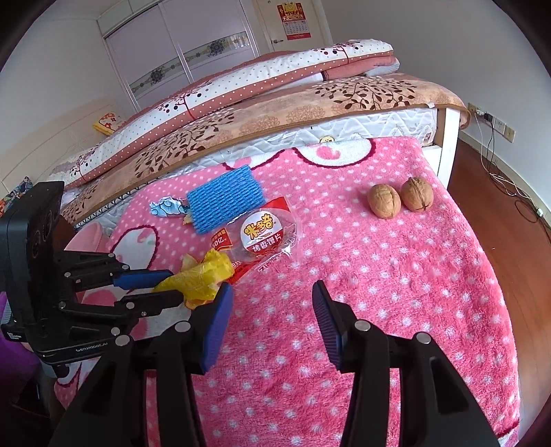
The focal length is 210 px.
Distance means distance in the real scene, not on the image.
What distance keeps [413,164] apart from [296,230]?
7.48 inches

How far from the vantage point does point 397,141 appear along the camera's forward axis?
0.844 feet

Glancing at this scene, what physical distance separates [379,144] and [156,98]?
2976 millimetres

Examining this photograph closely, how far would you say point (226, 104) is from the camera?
25.26 inches

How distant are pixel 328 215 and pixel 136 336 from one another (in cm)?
24.4

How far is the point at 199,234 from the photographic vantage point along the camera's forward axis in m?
0.250

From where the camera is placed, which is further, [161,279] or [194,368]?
[161,279]

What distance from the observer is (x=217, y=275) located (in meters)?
0.155

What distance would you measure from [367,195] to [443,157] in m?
0.742

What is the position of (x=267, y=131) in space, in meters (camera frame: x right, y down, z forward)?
(-0.015, -0.263, 0.503)

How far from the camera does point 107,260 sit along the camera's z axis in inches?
6.16

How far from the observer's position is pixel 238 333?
15.6 cm

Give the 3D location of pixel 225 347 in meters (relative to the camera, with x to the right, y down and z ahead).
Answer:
(-0.039, 0.091, 0.150)

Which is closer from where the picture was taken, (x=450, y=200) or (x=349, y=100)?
(x=450, y=200)

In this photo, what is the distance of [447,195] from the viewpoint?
175 millimetres

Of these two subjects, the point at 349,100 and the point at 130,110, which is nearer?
the point at 349,100

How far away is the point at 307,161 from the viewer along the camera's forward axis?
28.5 centimetres

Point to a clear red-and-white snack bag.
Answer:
(265, 237)
